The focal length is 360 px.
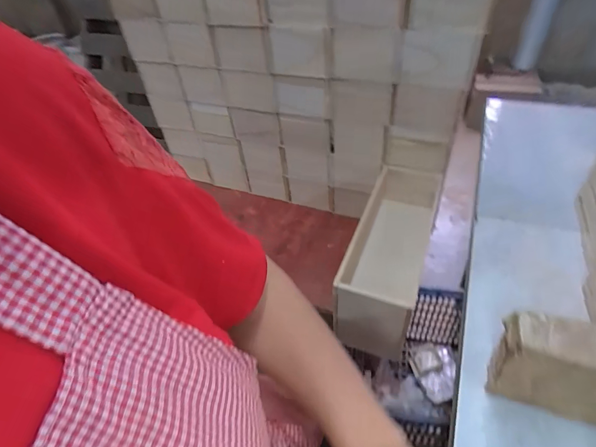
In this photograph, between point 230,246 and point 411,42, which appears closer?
point 230,246

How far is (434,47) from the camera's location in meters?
0.642

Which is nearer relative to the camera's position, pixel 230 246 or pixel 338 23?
pixel 230 246

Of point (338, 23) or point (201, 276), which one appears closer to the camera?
point (201, 276)

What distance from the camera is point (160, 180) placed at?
0.229 m

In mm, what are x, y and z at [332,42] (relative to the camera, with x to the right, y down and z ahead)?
(62, -331, 661)

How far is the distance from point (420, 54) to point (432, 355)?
2.879 feet

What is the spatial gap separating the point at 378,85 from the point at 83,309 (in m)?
0.638

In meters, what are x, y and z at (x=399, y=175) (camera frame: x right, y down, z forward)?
(0.222, -0.105, 0.796)

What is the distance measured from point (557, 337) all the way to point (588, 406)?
0.288 ft

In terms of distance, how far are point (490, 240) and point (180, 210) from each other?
0.468 metres

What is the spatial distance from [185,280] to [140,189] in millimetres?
65

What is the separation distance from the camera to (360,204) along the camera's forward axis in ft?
2.951

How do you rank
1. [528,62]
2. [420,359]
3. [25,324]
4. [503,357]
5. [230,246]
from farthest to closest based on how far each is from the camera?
[528,62]
[420,359]
[503,357]
[230,246]
[25,324]

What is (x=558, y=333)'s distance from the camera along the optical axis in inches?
12.71

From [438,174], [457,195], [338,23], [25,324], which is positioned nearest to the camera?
[25,324]

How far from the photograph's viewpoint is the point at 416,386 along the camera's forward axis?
3.369ft

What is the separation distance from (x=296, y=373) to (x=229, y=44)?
66.7 centimetres

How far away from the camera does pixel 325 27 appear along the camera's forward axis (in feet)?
2.094

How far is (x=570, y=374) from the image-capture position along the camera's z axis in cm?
31.3

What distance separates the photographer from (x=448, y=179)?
5.448 feet

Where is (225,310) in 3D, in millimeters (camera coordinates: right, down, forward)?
(-56, 67, 278)

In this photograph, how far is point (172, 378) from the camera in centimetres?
17.2
